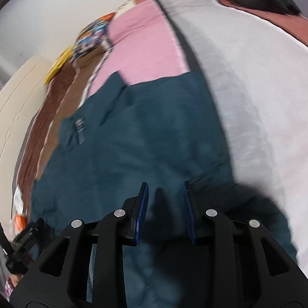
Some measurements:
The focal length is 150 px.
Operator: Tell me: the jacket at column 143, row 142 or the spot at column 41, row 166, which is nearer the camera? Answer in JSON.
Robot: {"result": "jacket at column 143, row 142"}
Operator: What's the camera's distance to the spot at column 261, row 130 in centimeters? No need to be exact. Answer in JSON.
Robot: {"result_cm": 13}
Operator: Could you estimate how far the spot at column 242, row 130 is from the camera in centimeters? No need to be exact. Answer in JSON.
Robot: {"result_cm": 15}
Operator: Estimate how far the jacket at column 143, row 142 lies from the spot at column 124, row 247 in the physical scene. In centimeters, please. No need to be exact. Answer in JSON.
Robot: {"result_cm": 14}
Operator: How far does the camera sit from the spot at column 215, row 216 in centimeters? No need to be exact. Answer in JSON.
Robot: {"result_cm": 7}
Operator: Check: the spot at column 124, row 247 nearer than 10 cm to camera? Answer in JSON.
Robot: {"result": false}
